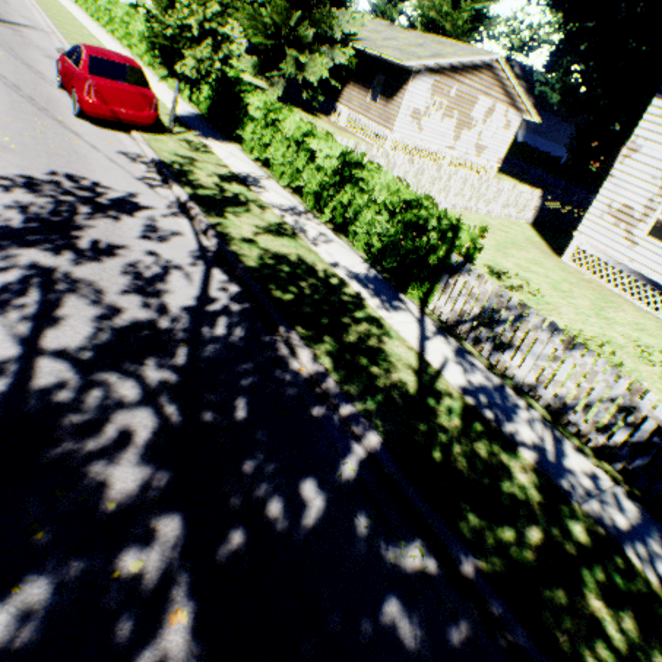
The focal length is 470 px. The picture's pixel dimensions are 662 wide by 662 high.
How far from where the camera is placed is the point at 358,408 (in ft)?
19.2

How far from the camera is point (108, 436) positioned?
459 cm

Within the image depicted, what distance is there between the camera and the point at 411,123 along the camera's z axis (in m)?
26.1

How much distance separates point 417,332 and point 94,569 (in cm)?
587

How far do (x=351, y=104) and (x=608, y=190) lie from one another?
1794 cm

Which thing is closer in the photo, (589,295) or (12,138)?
(12,138)

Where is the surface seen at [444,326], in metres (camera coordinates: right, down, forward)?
(2.18, -0.08, 8.69)

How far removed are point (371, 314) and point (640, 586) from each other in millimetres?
5226

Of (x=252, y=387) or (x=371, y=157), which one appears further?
(x=371, y=157)

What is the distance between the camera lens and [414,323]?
27.6ft

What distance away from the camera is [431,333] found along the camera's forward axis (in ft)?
27.2

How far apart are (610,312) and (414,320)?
8.53 m

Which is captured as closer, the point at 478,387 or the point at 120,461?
the point at 120,461

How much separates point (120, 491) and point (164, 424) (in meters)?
0.87

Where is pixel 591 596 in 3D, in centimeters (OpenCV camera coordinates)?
(257, 262, 444)

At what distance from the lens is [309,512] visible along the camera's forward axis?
4.50m

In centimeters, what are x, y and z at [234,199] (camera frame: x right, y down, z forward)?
(-218, -305, 1102)

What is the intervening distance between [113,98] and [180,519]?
11.9 m

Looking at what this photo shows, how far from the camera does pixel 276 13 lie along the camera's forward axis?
24616 millimetres

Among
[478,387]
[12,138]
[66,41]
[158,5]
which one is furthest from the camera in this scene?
[66,41]

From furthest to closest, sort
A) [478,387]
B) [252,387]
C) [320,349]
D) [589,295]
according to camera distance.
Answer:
1. [589,295]
2. [478,387]
3. [320,349]
4. [252,387]

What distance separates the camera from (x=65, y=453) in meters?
4.30

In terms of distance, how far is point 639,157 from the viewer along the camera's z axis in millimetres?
14751
